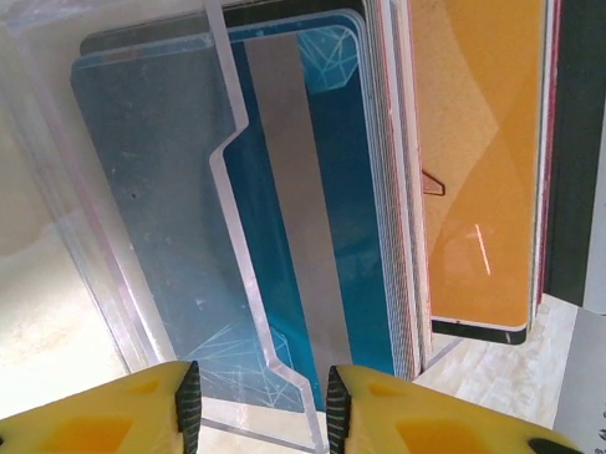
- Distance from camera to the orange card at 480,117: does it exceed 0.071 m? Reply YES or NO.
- YES
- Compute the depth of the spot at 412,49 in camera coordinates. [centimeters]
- 8.9 cm
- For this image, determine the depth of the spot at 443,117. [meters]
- 0.097 m
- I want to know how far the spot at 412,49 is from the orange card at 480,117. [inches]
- 0.8 in
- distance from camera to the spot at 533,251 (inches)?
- 4.4 in
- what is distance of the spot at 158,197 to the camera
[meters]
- 0.092 m
